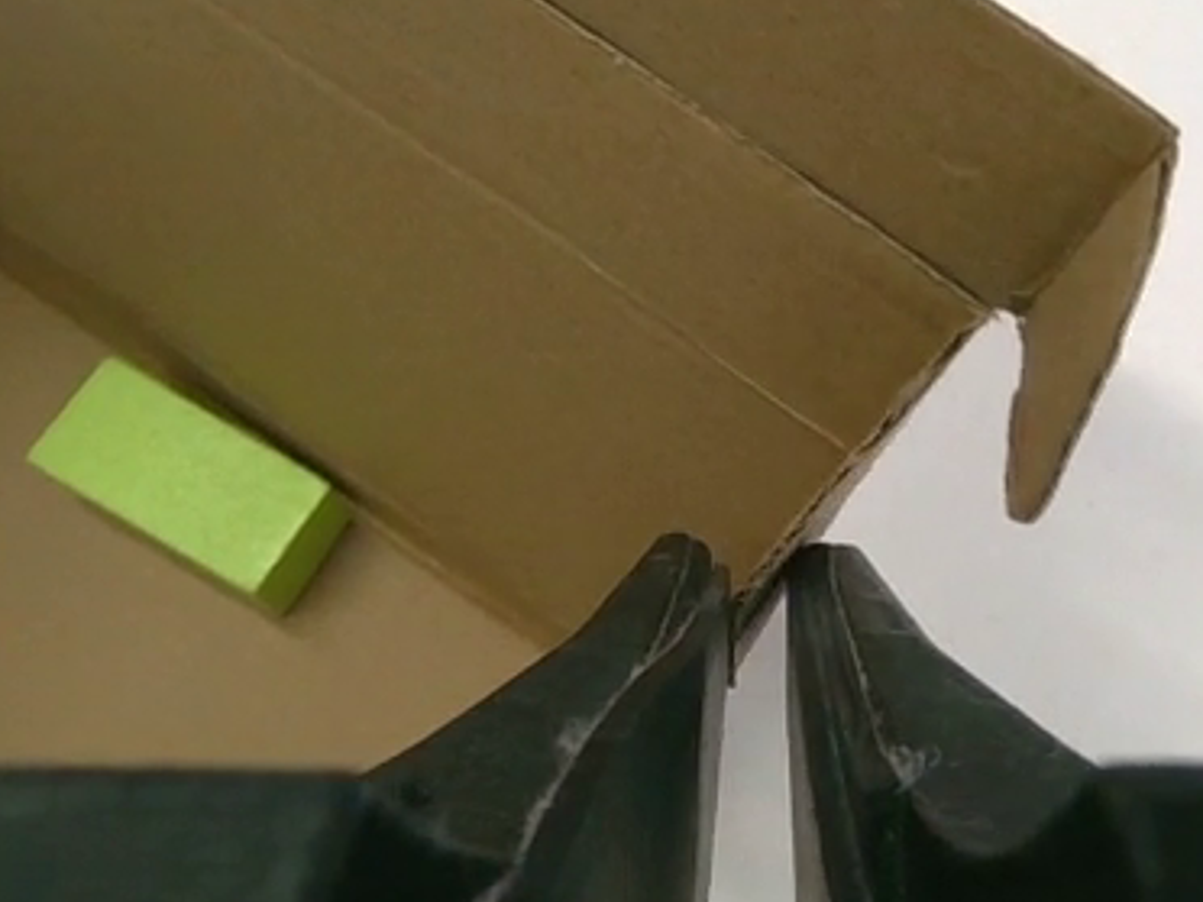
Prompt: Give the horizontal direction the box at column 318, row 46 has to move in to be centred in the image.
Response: right

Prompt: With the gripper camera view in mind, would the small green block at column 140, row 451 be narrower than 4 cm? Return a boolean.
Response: true

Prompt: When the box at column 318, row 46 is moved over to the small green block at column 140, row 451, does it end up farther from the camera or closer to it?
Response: farther

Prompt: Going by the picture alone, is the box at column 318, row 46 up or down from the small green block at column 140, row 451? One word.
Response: up

